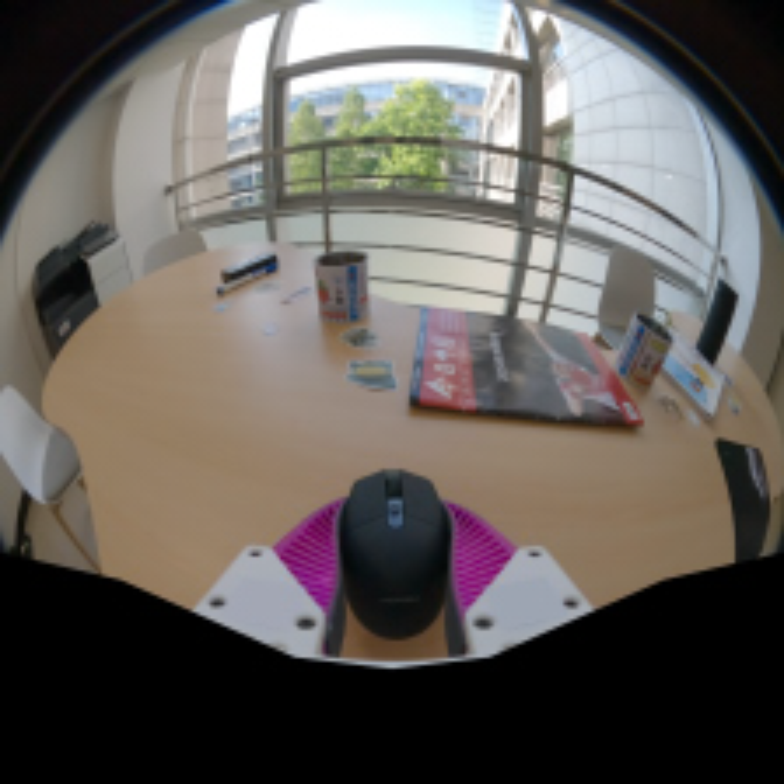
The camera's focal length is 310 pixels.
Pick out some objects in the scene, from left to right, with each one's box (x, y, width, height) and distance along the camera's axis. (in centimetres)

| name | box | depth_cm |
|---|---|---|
| white chair | [144, 231, 62, 45] | 107.0 |
| small sticker | [340, 329, 38, 21] | 38.6 |
| small sticker | [346, 360, 50, 28] | 33.3 |
| red and black magazine | [410, 308, 234, 119] | 33.8 |
| white chair | [598, 245, 56, 105] | 97.1 |
| printed mug | [616, 312, 56, 73] | 29.0 |

